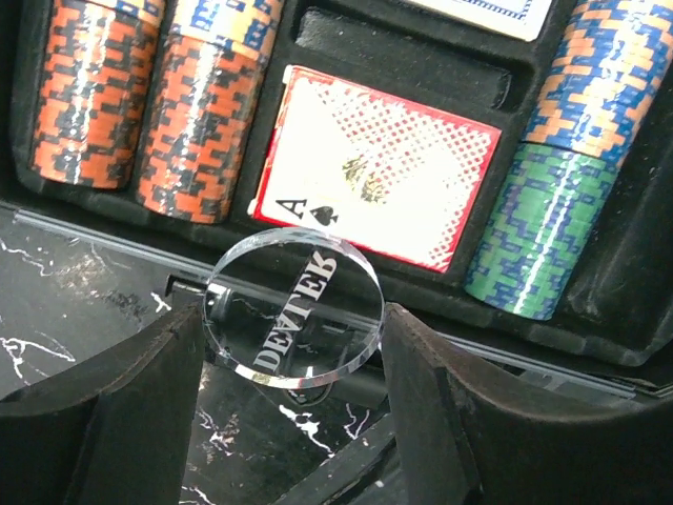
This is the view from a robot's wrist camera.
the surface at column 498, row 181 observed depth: 8 inches
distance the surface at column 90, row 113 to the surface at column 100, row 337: 5 inches
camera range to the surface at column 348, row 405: 10 inches
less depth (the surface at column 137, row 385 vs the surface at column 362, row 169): the surface at column 137, row 385
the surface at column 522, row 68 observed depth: 8 inches
